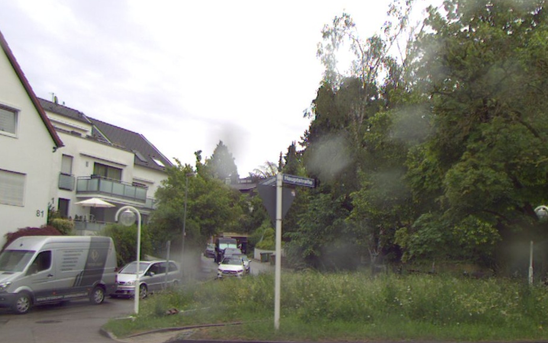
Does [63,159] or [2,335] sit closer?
[2,335]

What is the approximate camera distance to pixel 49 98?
47.2 m

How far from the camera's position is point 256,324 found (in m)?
9.41

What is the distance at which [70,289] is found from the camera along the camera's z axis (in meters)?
21.2

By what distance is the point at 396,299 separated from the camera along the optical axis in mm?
10162

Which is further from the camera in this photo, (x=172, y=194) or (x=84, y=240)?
(x=172, y=194)

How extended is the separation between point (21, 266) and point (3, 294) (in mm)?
1112

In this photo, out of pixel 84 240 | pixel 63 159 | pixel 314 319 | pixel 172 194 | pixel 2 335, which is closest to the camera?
pixel 314 319

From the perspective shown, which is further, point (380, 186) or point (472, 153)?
point (380, 186)

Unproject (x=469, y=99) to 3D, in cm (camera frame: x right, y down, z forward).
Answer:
(388, -134, 1206)

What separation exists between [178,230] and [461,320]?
97.4 ft

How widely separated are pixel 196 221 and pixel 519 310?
101 ft

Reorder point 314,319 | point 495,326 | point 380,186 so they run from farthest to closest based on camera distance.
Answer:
point 380,186
point 314,319
point 495,326

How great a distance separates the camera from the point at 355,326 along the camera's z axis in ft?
28.9

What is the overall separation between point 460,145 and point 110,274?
15371mm

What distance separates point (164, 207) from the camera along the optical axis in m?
37.4

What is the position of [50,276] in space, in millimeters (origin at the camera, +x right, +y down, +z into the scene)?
(-8017, 3601, 20216)

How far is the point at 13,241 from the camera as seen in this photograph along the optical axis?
2027 centimetres

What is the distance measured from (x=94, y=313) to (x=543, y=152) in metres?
13.5

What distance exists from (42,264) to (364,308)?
14126mm

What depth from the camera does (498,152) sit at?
1099 centimetres

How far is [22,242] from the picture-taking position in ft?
66.2

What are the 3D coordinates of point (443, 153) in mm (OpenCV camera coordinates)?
(3740, -349, 13235)
